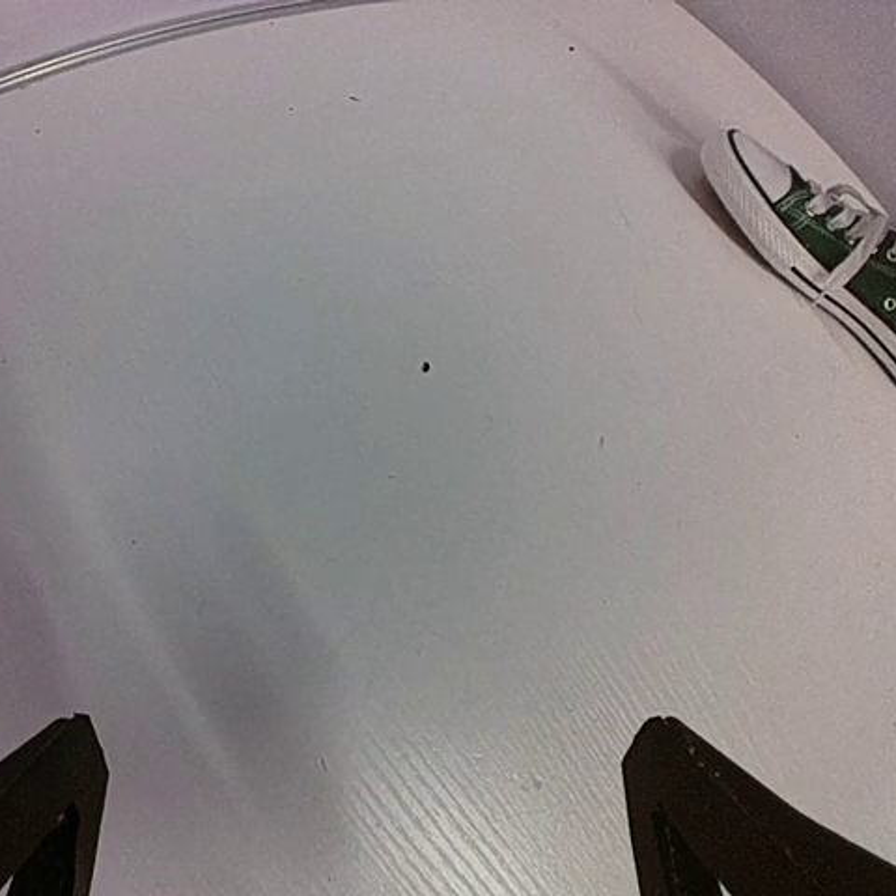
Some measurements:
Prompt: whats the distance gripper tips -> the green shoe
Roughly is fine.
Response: about 413 mm

